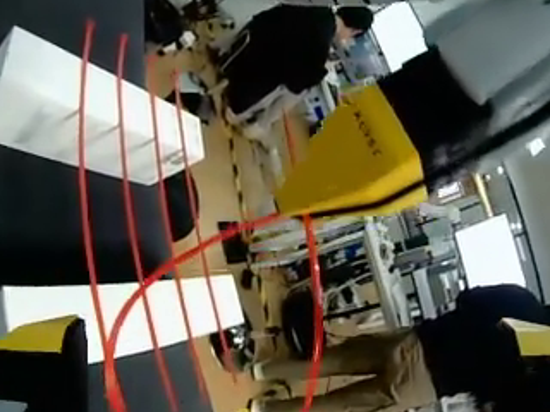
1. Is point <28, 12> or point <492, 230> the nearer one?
point <28, 12>
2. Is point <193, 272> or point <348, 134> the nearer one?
point <348, 134>
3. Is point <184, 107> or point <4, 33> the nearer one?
point <4, 33>
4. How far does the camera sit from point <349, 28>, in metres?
approximately 1.65 m
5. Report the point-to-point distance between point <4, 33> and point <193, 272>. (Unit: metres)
approximately 1.45 m
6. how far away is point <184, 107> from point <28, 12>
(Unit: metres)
approximately 1.77 m
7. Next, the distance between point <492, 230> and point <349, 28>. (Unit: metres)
approximately 1.40 m
